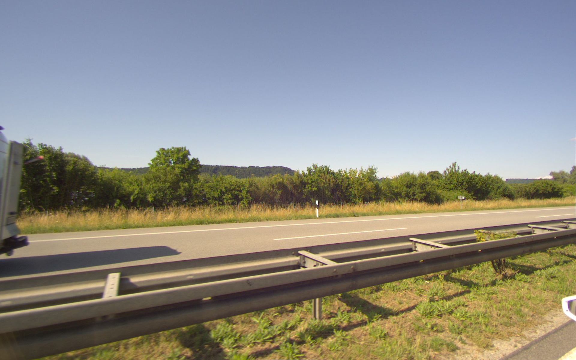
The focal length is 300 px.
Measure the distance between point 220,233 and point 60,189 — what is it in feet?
16.5

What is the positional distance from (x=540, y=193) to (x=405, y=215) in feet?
182

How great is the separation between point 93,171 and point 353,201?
29.0 meters

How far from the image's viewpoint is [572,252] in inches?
258

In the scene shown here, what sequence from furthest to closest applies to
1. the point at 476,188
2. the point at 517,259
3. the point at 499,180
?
1. the point at 499,180
2. the point at 476,188
3. the point at 517,259

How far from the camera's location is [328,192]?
106ft

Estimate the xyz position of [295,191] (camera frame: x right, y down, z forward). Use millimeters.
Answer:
(548, 925, 29491)

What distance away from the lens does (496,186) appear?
4764 centimetres

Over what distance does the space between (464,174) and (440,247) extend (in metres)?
44.3

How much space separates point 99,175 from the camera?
5.71 m

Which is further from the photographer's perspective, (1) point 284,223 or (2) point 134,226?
(1) point 284,223

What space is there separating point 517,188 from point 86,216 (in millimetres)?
64200

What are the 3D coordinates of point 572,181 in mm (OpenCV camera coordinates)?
(67940, -220, 71006)

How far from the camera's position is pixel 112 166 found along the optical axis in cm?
584

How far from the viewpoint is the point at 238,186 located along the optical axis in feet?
86.1

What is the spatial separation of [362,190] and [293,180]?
985 centimetres

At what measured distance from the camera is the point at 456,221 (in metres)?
13.8

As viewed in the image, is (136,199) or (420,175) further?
(420,175)

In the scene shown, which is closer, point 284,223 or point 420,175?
point 284,223

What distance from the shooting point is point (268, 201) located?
2951 centimetres

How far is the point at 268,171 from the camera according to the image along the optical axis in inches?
1086

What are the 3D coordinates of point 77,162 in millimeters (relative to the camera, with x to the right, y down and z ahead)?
(-3995, -358, 5560)

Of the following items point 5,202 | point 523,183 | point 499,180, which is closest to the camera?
point 5,202
